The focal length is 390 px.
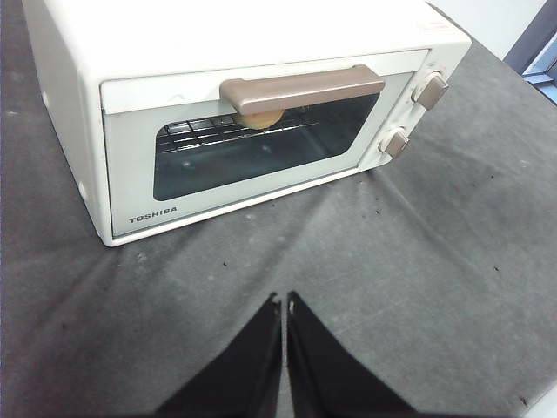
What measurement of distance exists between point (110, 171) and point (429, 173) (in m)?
0.452

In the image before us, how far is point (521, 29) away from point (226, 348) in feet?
6.560

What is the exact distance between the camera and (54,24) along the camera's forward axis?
0.247m

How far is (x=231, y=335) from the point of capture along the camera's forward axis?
354 mm

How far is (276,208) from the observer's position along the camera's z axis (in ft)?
1.505

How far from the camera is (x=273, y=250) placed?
42.2cm

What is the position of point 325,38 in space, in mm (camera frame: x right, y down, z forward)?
(32, -132, 307)

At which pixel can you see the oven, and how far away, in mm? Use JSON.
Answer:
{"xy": [244, 114], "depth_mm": 268}

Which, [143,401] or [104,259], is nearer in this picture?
[143,401]

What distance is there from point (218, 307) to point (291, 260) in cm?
9.5

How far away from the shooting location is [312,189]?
0.494 metres

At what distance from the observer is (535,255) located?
538 millimetres

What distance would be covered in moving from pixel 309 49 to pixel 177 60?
10.1cm

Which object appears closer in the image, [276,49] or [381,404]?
[381,404]

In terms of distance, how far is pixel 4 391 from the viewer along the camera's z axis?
0.925 feet

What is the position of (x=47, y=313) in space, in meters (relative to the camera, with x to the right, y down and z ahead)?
(-0.193, 0.085, 0.322)

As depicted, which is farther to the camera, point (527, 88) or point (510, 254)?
point (527, 88)

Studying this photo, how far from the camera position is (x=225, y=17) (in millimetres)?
285
